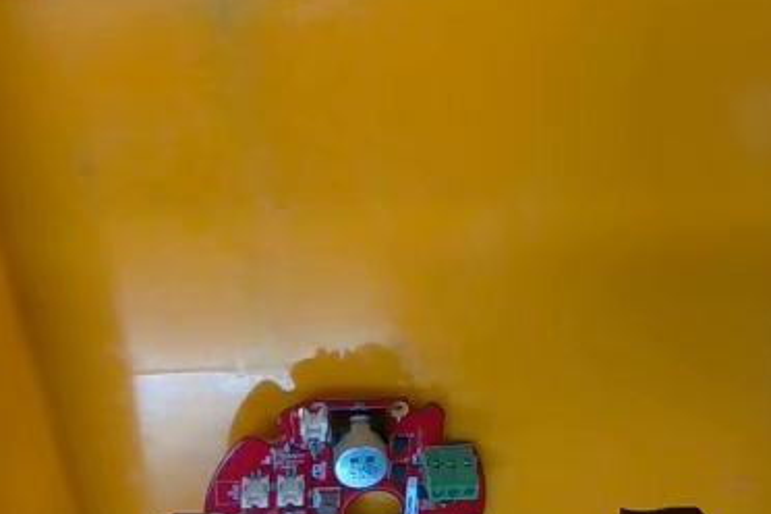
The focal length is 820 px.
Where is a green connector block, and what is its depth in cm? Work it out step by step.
Pixel: (454, 473)
Edge pixels: (423, 474), (477, 474)
Span in pixels = 477 - 423 = 54 px
Actual span ≈ 1.7 cm
Distance = focal length * actual span / span in pixels = 820 * 1.7 / 54 = 25.8 cm
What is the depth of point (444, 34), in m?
0.216
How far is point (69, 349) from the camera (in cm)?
25.2
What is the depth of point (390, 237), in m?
0.238
